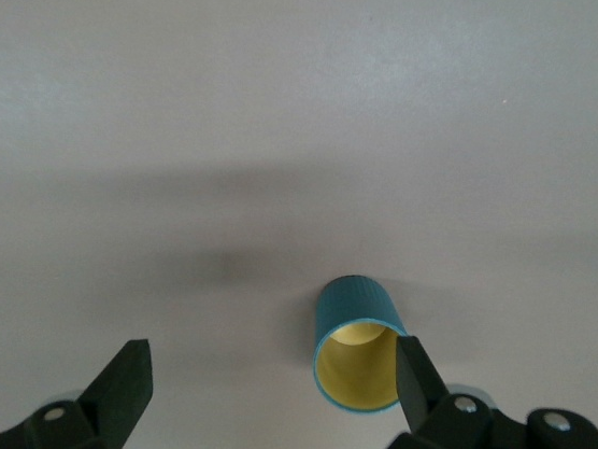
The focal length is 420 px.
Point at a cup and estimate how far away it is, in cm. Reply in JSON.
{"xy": [365, 341], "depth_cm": 41.1}
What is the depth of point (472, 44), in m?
0.359
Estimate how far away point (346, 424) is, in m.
0.431
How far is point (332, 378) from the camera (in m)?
0.360
